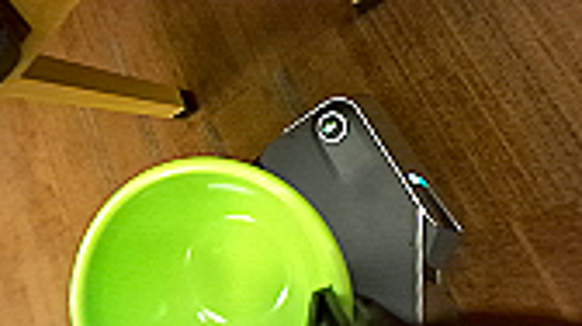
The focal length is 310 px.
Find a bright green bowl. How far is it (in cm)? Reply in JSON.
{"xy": [209, 251], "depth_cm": 16.0}
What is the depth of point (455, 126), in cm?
72.3
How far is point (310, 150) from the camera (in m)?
0.581
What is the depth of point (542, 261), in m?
0.661
